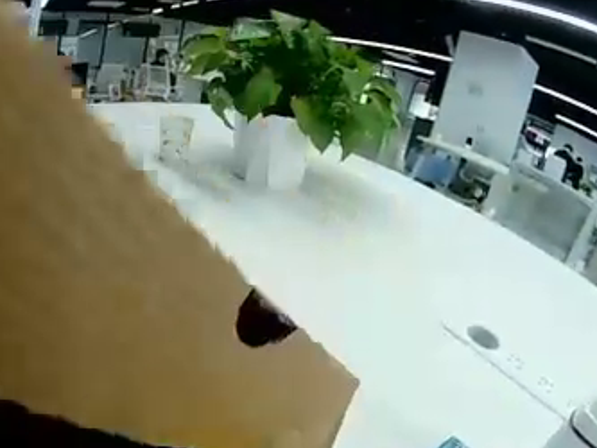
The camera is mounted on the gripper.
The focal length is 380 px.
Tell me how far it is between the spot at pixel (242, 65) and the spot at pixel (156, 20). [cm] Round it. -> 667 cm or so.
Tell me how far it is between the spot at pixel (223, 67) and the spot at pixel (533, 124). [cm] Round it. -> 651 cm or so.
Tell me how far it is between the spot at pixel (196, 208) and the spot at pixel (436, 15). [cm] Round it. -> 556 cm or so.
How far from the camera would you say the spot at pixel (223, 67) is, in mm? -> Roughly 578 mm.
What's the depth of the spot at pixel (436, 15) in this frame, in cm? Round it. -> Estimated at 463 cm.
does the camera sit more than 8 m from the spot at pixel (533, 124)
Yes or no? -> No
